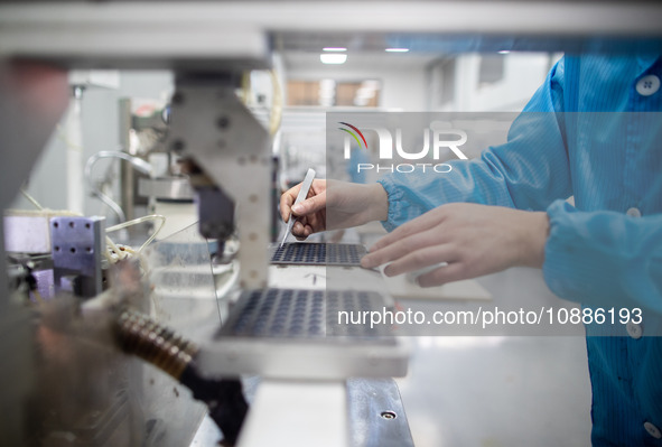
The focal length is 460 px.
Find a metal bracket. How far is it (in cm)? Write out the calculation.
Position in the image: (229, 161)
Opposite edges: (197, 78), (264, 285)
Apparent size = √((264 − 197)² + (285 − 78)²) = 218 px
Real size ≈ 18.0 cm
Depth = focal length × real size / apparent size = 460 × 18.0 / 218 = 38.0 cm
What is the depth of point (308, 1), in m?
0.322
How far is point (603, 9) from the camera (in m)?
0.314
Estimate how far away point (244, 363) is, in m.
0.368
